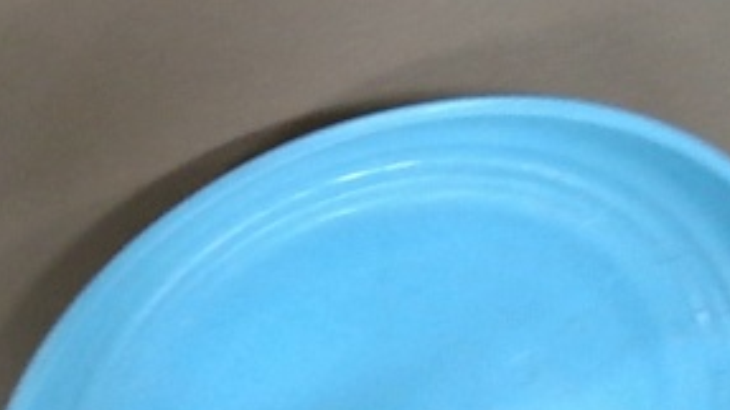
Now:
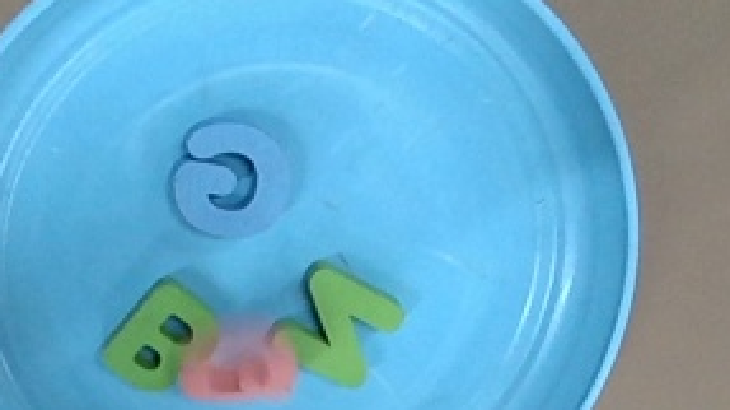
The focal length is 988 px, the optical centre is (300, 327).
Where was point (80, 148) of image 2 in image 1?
[216, 326]
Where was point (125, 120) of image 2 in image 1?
[278, 300]
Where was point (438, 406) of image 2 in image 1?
out of view
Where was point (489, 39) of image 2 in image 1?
[725, 269]
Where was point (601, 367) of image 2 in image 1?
out of view
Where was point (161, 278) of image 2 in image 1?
out of view
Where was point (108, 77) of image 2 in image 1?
[271, 251]
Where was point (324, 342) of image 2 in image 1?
out of view
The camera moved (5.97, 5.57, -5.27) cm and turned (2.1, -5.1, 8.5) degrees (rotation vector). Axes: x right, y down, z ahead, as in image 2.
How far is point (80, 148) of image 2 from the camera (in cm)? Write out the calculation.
Match in image 1: (216, 326)
Lens distortion: small
Corrected for the turn = (216, 326) rotated by (-2.1, 5.1, -8.5) degrees = (307, 368)
Shift in x = 307 − 80 = 227 px
Pixels from centre = 307 − 300 = 7 px
Depth = (focal length × move right − pixels from centre × move ahead) ÷ shift = (988 × 5.97 − 7 × (-5.27)) ÷ 227 = (5898.36 − (-36.89)) ÷ 227 = 5935.25 ÷ 227 = 26.1 cm
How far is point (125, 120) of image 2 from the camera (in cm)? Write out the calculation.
Match in image 1: (278, 300)
Lens distortion: small
Corrected for the turn = (278, 300) rotated by (-2.1, 5.1, -8.5) degrees = (365, 333)
Shift in x = 365 − 125 = 240 px
Pixels from centre = 365 − 300 = 65 px
Depth = (focal length × move right − pixels from centre × move ahead) ÷ shift = (988 × 5.97 − 65 × (-5.27)) ÷ 240 = (5898.36 − (-342.55)) ÷ 240 = 6240.91 ÷ 240 = 26.0 cm
